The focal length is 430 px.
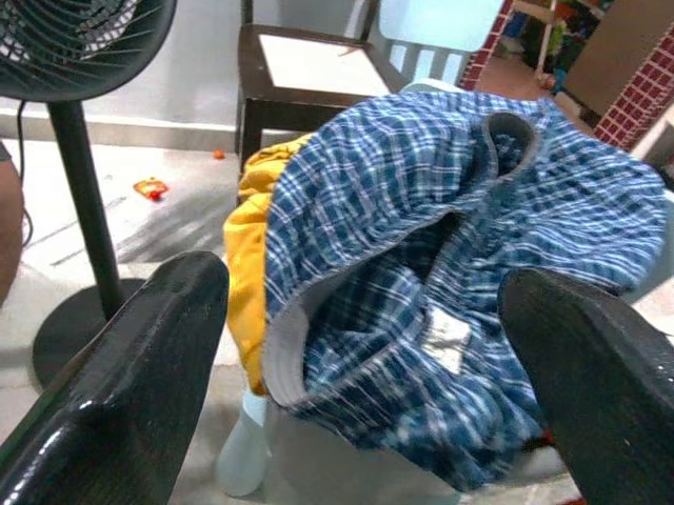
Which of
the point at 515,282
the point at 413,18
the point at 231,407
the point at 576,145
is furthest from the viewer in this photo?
the point at 413,18

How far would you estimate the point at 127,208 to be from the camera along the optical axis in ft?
3.609

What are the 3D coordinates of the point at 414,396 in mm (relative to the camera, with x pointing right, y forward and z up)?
(31, 179, -60)

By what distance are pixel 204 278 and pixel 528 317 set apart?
68mm

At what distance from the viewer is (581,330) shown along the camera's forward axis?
7.3 cm

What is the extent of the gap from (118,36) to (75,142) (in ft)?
0.702

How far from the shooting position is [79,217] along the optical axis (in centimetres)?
63.9

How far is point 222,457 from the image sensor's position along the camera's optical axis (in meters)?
0.713

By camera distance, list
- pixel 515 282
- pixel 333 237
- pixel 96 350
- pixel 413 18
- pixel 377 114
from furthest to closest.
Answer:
pixel 413 18 → pixel 377 114 → pixel 333 237 → pixel 515 282 → pixel 96 350

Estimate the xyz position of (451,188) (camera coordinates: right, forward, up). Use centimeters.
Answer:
(8.2, 32.0, 4.7)

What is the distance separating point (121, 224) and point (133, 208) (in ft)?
0.206

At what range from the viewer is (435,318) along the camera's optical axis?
0.852 feet

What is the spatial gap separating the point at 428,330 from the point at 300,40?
3.263 ft

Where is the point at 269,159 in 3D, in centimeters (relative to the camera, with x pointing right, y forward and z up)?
(-6.9, 41.6, 8.9)

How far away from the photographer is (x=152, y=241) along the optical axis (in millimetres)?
1048

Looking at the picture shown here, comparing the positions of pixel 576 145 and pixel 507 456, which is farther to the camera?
pixel 576 145

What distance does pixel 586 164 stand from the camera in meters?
0.458

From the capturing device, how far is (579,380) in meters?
0.074

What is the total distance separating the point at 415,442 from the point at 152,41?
0.424m

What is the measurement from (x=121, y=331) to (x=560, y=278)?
3.21 inches

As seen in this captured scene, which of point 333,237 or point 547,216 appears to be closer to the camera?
point 333,237

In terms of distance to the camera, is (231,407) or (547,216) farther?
(231,407)

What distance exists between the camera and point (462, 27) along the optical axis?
1.219 meters
